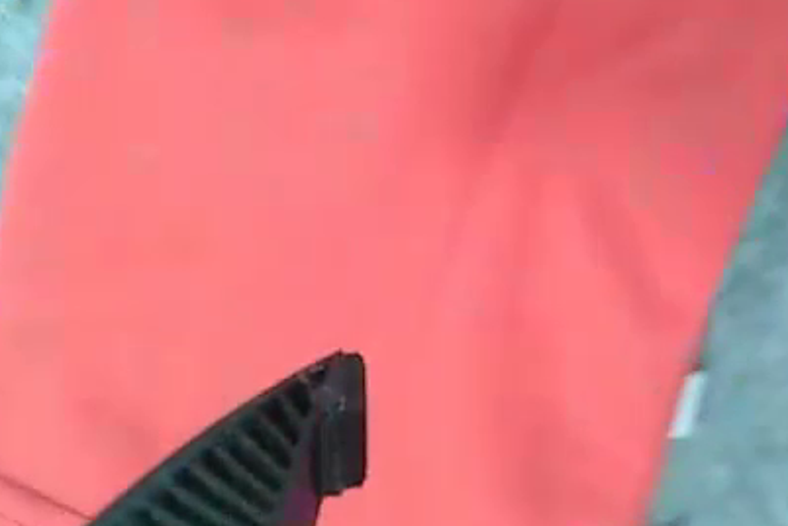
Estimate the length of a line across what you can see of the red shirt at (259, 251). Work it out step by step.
Real size: about 16.1 cm
Edges: (6, 184), (690, 366)
Apparent size = sqrt((690 - 6)^2 + (366 - 184)^2) = 708 px
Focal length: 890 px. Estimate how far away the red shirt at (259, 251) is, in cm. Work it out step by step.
Distance from the camera = focal length * real size / apparent size = 890 * 16.1 / 708 = 20.2 cm
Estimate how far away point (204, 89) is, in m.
0.198
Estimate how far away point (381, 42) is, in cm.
18.8
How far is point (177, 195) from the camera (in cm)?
20.4
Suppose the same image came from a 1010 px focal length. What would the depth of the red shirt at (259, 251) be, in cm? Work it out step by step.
Distance from the camera = focal length * real size / apparent size = 1010 * 16.1 / 708 = 23.0 cm
